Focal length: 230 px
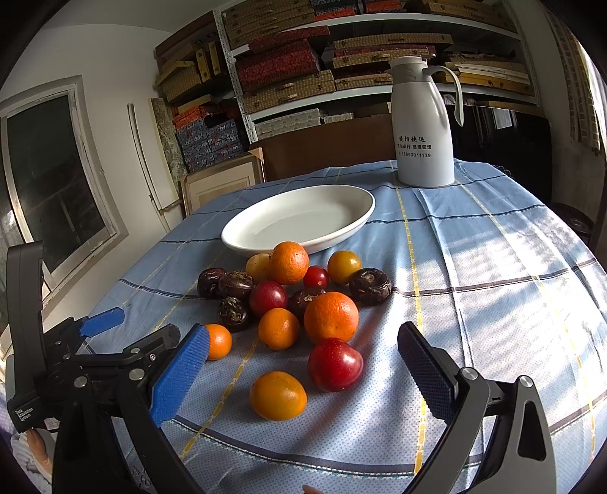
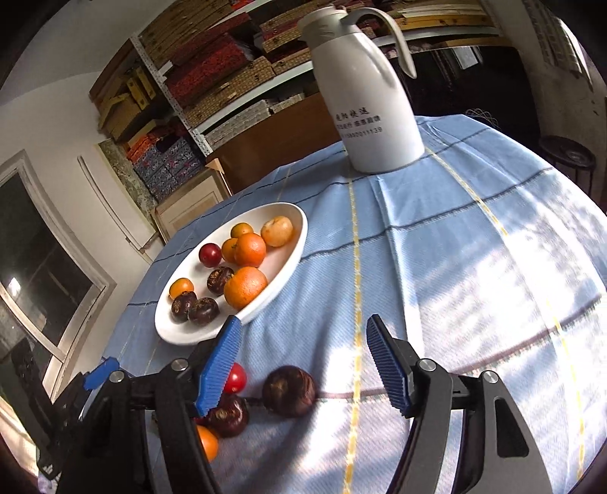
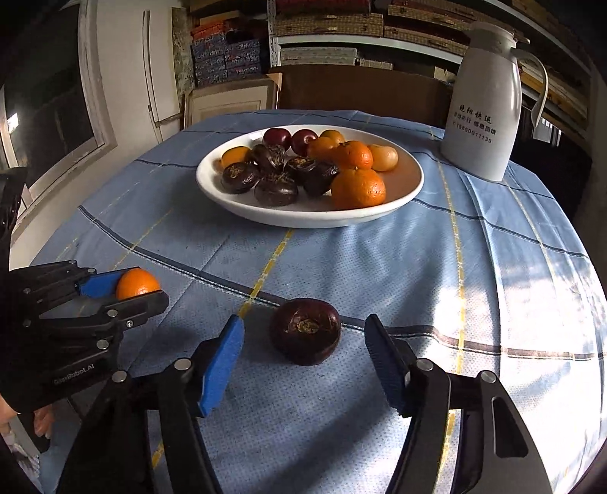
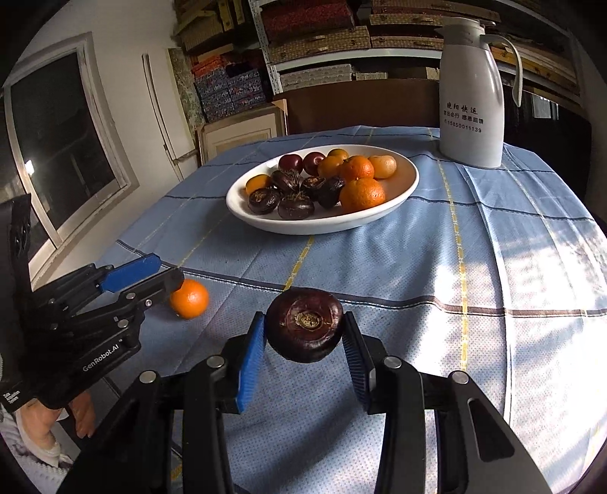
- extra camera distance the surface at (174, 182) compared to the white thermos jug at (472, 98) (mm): 1038
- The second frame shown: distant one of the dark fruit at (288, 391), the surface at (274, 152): surface at (274, 152)
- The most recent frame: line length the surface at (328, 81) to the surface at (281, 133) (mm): 395
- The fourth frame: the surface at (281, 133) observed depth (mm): 1137
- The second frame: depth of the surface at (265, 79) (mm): 871
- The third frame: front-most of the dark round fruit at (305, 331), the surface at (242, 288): dark round fruit at (305, 331)
